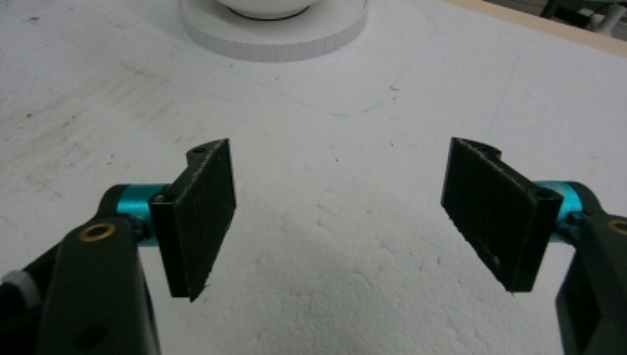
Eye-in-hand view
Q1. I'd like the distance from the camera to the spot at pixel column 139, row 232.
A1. 7.8 centimeters.

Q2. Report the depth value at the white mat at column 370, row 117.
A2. 21.2 centimeters.

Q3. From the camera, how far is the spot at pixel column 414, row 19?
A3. 28.9 centimeters.

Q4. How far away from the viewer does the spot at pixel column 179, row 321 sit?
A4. 13.6 centimeters.

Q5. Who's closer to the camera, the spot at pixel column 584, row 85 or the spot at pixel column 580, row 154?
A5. The spot at pixel column 580, row 154.

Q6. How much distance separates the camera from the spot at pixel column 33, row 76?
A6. 23.0 centimeters.

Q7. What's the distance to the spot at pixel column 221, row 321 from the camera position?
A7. 13.6 centimeters.

